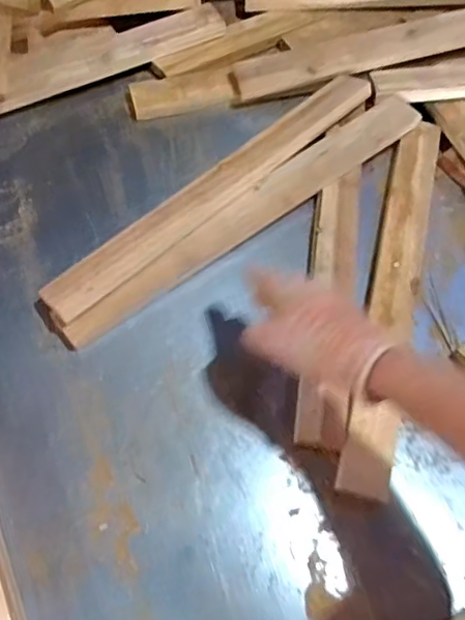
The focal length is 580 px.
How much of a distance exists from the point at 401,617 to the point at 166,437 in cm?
27.8

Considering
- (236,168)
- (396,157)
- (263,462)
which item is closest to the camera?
(263,462)

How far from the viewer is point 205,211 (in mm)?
681

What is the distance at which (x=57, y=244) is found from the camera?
68.9cm

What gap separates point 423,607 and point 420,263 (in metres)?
0.374

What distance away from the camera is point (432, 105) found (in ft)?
2.655

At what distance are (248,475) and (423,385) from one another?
22.1 cm

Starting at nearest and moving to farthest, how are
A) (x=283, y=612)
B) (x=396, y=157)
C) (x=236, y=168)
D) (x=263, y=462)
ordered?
(x=283, y=612) < (x=263, y=462) < (x=236, y=168) < (x=396, y=157)

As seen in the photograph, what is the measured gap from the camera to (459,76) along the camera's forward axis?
786 millimetres

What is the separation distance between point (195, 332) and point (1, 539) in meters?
0.280

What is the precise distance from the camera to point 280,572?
0.546 metres

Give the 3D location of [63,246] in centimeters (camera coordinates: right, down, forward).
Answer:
(-20.3, -7.6, 69.0)

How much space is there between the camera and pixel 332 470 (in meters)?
0.591

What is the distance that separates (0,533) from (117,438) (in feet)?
0.454

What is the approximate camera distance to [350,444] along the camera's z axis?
23.47 inches

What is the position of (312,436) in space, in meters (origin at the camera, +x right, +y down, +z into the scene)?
(0.082, 0.130, 0.598)

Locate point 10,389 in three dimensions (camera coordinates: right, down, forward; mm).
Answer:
(-236, 85, 608)

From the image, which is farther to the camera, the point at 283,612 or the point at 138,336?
the point at 138,336

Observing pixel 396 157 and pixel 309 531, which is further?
pixel 396 157

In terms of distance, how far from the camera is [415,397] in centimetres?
44.7

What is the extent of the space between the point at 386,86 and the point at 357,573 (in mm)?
612

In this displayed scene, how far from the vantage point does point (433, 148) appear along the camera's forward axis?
787 mm

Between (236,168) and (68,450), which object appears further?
(236,168)
